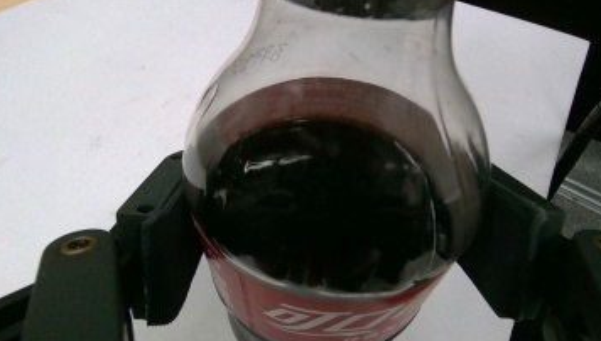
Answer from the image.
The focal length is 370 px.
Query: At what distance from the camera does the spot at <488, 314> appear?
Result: 19.6 centimetres
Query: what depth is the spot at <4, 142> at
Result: 24.9 centimetres
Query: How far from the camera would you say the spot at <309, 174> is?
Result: 6.8 centimetres
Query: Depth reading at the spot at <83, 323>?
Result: 5.2 centimetres
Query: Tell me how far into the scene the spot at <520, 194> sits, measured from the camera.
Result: 8.2 centimetres
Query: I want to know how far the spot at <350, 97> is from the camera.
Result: 6.5 centimetres
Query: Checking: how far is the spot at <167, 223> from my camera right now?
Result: 7.8 centimetres
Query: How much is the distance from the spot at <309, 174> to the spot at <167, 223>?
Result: 3.3 centimetres
